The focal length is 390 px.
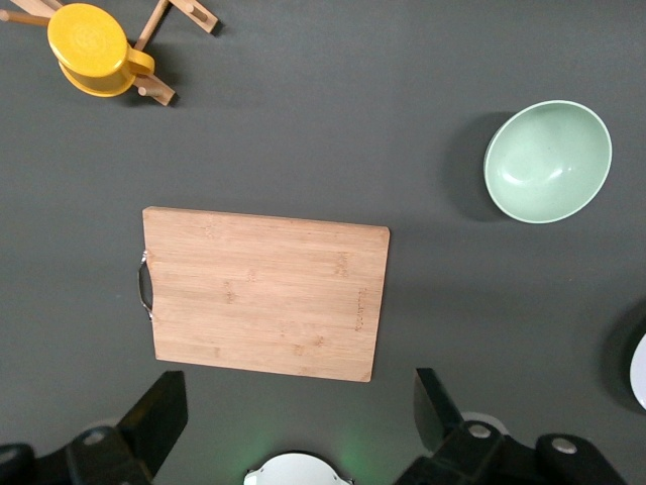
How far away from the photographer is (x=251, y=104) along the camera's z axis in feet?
1.574

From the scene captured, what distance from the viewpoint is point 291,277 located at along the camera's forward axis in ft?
1.760

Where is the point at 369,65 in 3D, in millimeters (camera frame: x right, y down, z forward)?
(51, -213, 457)

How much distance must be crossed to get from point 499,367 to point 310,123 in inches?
17.25

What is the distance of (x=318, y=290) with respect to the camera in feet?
1.771

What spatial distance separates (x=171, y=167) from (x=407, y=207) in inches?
12.34

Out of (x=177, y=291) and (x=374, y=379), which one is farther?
(x=374, y=379)

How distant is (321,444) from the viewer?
641mm

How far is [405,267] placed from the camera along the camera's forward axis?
53.4 centimetres

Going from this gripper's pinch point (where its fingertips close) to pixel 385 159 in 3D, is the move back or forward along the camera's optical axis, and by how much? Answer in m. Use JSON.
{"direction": "forward", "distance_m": 0.326}

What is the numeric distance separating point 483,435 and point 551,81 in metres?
0.476

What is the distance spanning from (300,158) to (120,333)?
39.0 centimetres

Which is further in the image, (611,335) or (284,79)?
(611,335)

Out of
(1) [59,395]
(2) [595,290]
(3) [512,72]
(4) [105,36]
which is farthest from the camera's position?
(1) [59,395]

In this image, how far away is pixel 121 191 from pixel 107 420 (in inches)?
15.88

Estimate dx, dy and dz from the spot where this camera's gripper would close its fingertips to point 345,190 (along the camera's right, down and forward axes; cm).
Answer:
(3.6, -13.5, 34.2)

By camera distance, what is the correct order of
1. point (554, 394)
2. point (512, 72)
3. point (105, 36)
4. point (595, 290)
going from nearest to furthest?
point (105, 36)
point (512, 72)
point (595, 290)
point (554, 394)

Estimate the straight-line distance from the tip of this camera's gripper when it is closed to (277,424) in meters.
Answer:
0.527

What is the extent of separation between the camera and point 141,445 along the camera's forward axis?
0.116 metres

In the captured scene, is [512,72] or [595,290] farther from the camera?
[595,290]

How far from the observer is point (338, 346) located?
56.7cm

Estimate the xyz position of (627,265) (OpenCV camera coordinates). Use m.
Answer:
(0.398, 0.024, 0.512)

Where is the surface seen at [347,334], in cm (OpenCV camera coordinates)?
(3.1, 12.6, 56.0)

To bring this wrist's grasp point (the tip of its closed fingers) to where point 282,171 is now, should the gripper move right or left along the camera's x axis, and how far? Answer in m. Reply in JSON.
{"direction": "left", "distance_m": 0.046}

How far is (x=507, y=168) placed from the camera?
47.0 centimetres

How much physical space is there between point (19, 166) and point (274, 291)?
1.256 feet

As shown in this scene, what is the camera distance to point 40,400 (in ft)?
2.143
